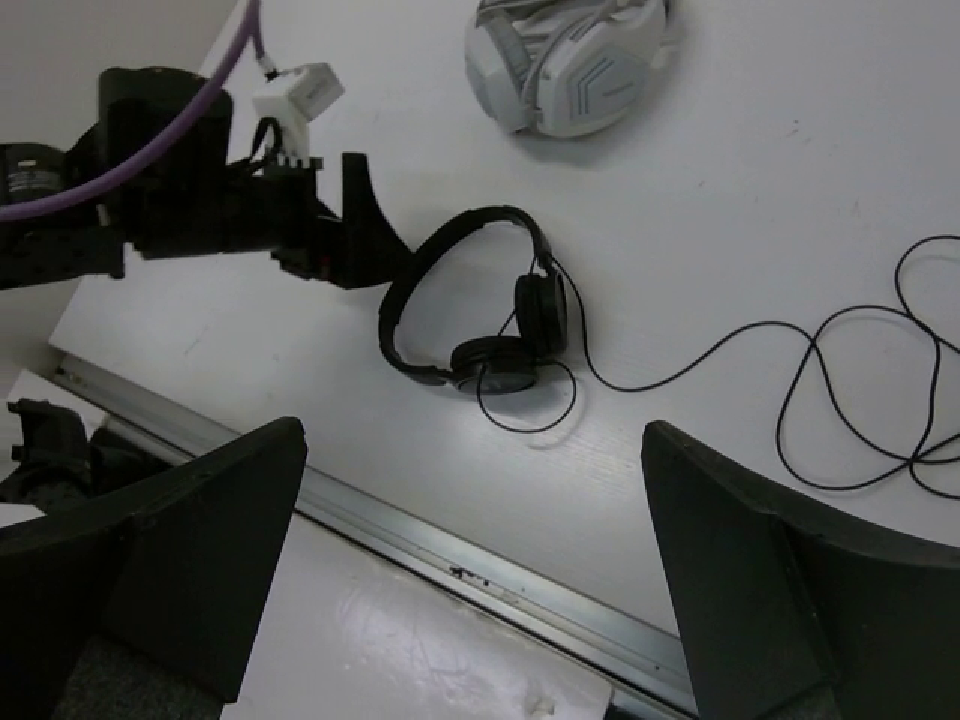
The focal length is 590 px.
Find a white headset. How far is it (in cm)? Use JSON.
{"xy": [581, 78], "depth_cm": 47.4}
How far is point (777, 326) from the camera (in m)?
0.433
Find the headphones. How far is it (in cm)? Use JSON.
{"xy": [491, 366], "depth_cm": 44.8}
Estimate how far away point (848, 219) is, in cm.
43.8
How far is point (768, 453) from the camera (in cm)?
40.8
